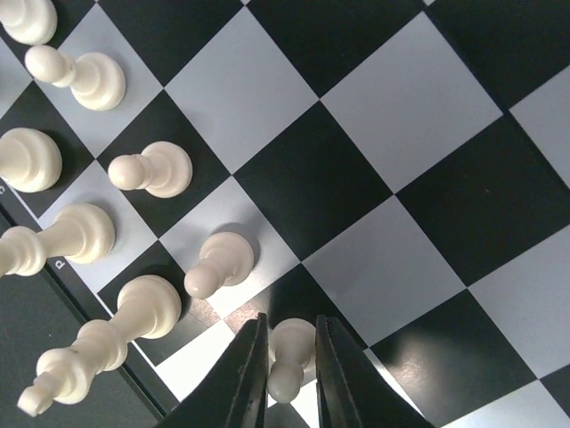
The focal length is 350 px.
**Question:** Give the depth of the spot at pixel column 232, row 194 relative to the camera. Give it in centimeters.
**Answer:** roughly 10.0 centimeters

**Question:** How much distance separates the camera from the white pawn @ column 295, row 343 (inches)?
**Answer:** roughly 3.7 inches

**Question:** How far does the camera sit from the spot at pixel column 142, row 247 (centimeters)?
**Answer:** roughly 10.9 centimeters

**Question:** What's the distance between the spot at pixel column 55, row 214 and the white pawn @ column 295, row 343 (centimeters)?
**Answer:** roughly 8.7 centimeters

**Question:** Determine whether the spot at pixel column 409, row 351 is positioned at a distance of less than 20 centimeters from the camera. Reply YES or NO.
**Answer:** YES

